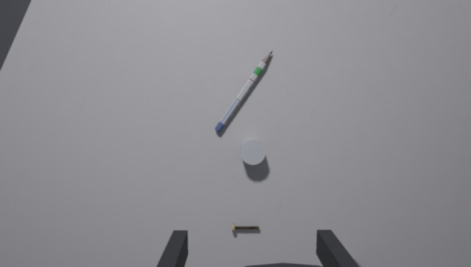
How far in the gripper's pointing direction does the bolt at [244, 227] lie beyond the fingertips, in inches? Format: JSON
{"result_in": 5.4}
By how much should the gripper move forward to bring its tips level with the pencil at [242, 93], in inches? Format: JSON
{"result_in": 5.4}
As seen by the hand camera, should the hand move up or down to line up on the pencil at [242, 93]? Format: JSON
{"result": "up"}
